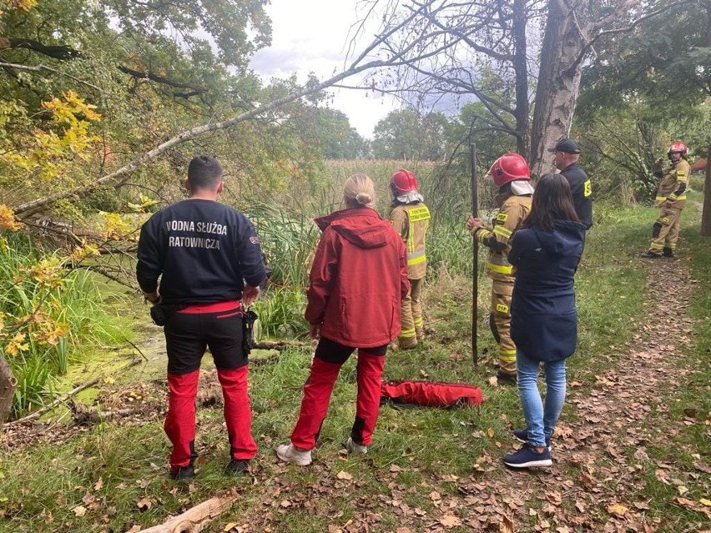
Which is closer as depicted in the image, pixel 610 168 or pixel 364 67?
pixel 364 67

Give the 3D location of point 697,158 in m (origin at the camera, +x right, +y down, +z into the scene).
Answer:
(12.72, -4.04, 17.50)

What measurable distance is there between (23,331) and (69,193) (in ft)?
4.88

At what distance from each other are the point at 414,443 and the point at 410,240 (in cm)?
218

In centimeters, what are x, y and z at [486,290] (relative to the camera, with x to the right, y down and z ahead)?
(213, 39, 764)

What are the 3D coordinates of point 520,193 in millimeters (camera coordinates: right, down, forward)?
(1391, -620, 3969)

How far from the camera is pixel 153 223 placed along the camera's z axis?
269cm

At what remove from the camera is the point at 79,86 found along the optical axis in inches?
230

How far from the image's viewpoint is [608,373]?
4.74 meters

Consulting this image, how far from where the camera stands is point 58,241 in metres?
6.62

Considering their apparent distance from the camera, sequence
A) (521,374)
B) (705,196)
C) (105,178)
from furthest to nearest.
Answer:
1. (705,196)
2. (105,178)
3. (521,374)

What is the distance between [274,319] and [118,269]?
6.44ft

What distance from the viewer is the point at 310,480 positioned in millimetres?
3078

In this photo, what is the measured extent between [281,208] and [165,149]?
7.79ft

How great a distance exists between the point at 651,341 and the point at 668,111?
960 cm

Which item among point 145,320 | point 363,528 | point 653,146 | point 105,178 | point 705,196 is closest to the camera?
point 363,528

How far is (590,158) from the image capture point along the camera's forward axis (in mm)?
17344

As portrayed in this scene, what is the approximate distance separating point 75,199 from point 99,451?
10.7 ft

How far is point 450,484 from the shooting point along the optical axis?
10.2ft

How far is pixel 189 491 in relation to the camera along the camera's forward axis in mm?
2881

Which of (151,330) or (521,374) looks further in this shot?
(151,330)

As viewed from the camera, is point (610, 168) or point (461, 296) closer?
point (461, 296)

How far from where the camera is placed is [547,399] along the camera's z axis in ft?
10.7
